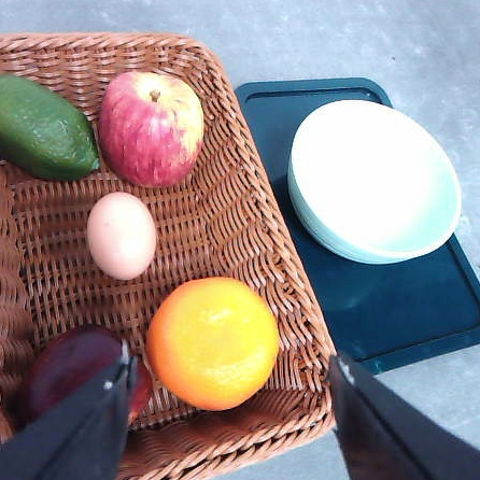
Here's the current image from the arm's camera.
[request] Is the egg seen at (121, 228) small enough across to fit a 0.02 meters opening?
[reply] Nope
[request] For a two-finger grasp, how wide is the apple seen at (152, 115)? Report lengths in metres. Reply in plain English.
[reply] Edge to edge, the apple seen at (152, 115) spans 0.067 meters.
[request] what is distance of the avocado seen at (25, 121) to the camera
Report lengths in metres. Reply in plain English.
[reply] From the lens, the avocado seen at (25, 121) is about 0.303 meters away.
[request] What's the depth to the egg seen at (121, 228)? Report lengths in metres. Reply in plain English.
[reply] The camera is separated from the egg seen at (121, 228) by 0.302 meters.
